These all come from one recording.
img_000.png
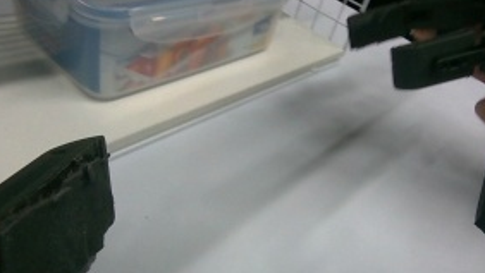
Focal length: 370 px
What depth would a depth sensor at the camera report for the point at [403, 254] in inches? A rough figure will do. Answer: 9 inches.
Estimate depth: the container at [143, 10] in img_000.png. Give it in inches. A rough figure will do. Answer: 9 inches.
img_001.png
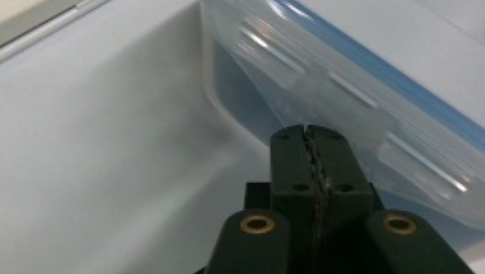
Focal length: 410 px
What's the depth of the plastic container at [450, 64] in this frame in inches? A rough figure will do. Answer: 7 inches.
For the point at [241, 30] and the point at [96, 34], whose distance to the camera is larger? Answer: The point at [96, 34].
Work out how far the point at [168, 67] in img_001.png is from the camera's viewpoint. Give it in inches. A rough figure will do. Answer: 6 inches.
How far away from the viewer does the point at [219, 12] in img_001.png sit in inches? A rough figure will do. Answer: 4 inches.
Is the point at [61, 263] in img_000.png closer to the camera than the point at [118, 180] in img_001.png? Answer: Yes.
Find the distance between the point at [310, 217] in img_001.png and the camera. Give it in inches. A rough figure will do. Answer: 3 inches.
